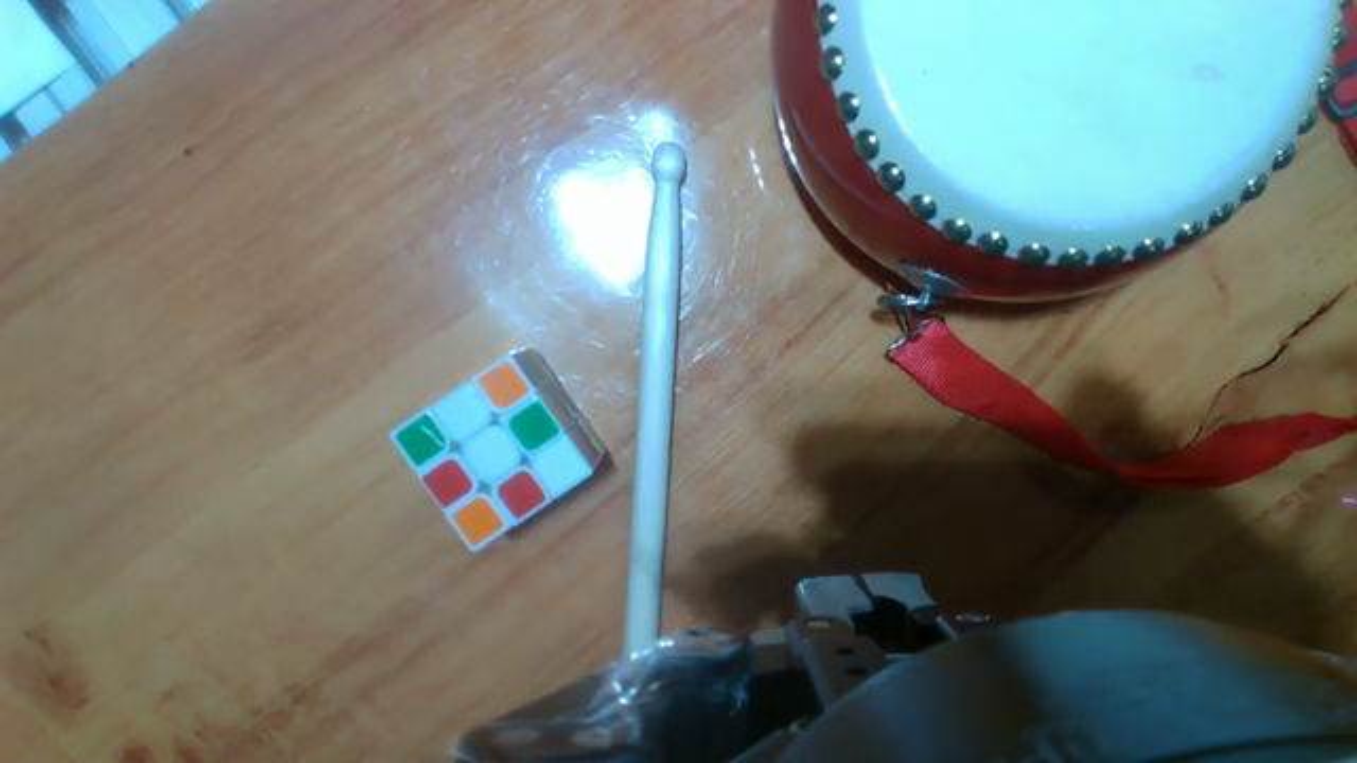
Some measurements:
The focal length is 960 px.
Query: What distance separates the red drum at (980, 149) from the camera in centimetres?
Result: around 29.3 centimeters
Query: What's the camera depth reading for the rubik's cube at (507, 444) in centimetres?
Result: around 35.6 centimeters
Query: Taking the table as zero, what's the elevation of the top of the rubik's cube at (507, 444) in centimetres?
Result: around 5.7 centimeters
